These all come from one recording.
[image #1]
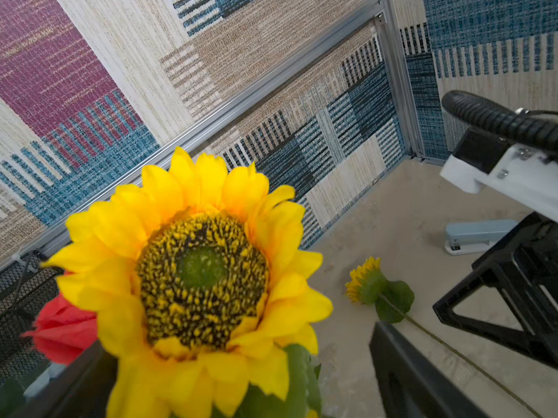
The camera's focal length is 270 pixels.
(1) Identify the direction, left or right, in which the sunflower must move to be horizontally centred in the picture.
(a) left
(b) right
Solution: a
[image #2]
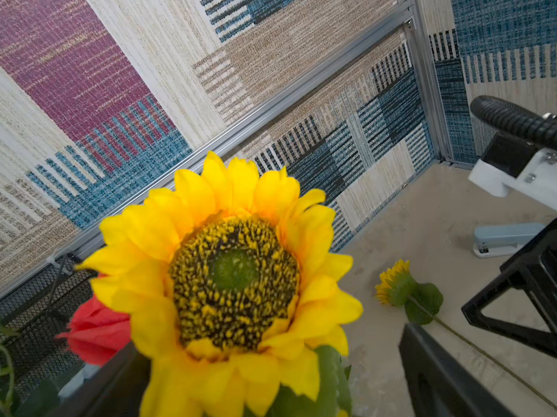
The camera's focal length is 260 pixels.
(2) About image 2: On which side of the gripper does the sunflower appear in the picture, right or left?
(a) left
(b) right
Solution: b
